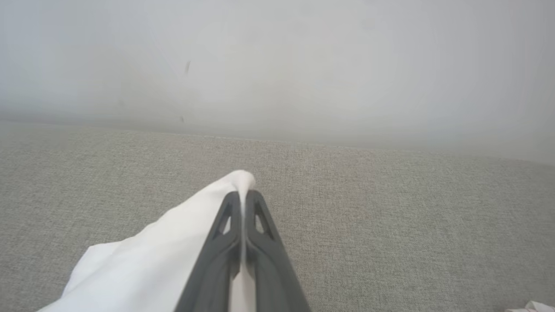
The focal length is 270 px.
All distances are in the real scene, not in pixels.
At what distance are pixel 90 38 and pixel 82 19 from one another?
0.022m

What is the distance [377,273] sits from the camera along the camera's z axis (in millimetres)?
182

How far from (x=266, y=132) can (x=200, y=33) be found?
16.2cm

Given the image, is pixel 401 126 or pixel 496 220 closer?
pixel 496 220

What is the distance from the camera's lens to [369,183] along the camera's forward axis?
245mm

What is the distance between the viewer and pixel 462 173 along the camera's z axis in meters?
0.268

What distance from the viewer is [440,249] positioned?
20.1 centimetres

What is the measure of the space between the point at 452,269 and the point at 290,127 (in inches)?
10.85

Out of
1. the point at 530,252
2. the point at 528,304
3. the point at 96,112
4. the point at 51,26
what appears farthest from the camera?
the point at 96,112

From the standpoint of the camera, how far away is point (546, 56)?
1.065 feet

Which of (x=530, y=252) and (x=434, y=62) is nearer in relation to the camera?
(x=530, y=252)

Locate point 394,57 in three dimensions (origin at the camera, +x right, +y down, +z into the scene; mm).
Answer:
(133, -111, 336)

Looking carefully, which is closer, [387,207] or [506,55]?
[387,207]

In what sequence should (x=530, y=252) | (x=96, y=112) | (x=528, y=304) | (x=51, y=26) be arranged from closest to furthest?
(x=528, y=304)
(x=530, y=252)
(x=51, y=26)
(x=96, y=112)

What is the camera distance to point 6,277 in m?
0.156

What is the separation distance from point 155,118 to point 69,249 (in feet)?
0.899

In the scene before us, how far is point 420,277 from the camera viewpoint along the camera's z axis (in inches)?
7.20

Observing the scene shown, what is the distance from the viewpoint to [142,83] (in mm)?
373

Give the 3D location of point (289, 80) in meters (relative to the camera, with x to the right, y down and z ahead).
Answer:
(0.014, -0.095, 0.362)

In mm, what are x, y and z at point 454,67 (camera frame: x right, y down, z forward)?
(203, -101, 340)

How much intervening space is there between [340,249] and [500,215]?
0.147 metres

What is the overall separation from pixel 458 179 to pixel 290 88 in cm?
21.5

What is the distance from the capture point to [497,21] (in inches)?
11.95
